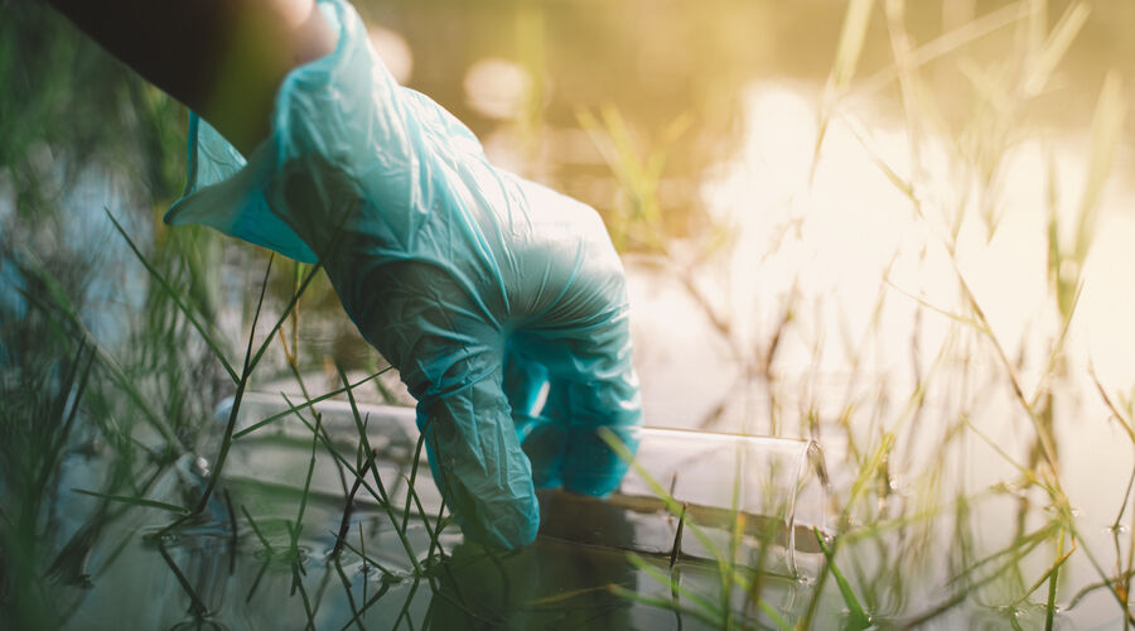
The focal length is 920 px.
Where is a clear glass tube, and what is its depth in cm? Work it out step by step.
Pixel: (637, 514)
Edges: (218, 413), (824, 519)
Size in pixels = √((824 − 218)² + (519 − 413)²) = 615 px
Actual size ≈ 19.5 cm
Distance from the camera = focal length × actual size ÷ size in pixels = 920 × 19.5 ÷ 615 = 29.2 cm
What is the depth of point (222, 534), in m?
0.271
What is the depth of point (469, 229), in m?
0.284
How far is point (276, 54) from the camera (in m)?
0.254
